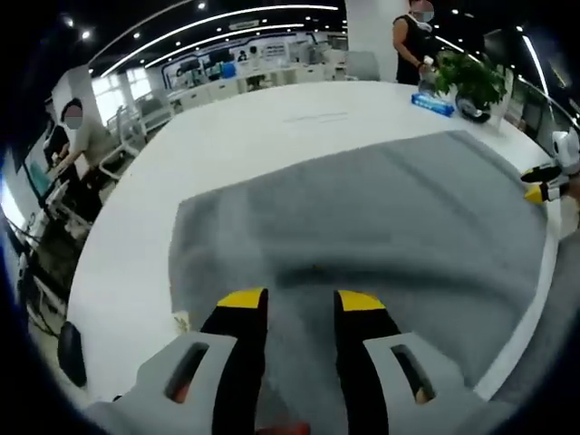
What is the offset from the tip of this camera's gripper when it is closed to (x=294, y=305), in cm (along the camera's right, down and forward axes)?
(0.0, 2.4, 1.5)

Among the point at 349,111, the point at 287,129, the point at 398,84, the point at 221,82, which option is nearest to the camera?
the point at 287,129

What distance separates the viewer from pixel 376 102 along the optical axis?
52.9cm

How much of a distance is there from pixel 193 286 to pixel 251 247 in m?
0.072

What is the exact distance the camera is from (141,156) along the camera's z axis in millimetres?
472

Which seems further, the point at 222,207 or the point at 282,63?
the point at 282,63

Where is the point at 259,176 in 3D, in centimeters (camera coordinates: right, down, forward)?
(-5.4, -5.1, 26.9)

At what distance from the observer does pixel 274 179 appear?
258 mm

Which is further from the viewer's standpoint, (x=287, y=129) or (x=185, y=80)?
(x=185, y=80)

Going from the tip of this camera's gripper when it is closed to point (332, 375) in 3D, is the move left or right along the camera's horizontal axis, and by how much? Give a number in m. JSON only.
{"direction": "right", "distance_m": 0.027}

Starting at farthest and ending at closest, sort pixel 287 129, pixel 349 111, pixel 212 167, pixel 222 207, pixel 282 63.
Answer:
pixel 282 63 → pixel 349 111 → pixel 287 129 → pixel 212 167 → pixel 222 207

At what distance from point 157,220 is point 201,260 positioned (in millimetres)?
126

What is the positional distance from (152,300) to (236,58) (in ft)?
18.569

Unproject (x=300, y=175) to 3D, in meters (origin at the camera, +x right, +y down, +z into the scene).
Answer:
(0.004, -0.050, 0.259)

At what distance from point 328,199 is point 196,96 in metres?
2.565

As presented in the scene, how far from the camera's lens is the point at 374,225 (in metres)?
0.186

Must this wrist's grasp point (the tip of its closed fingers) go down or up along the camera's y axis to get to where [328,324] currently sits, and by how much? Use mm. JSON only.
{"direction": "down", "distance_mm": 34}

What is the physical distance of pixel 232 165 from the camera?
30.4cm

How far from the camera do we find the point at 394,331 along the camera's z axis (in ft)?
0.210

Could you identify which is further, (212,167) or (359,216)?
(212,167)

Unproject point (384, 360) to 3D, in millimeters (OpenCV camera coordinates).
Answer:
(31, 52, 48)

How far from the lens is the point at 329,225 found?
0.193m

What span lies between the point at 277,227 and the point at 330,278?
0.252 feet

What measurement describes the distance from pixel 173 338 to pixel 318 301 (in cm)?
13.6

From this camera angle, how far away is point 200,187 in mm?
272

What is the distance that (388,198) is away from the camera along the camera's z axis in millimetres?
211

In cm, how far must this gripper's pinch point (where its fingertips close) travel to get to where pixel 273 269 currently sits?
4.5
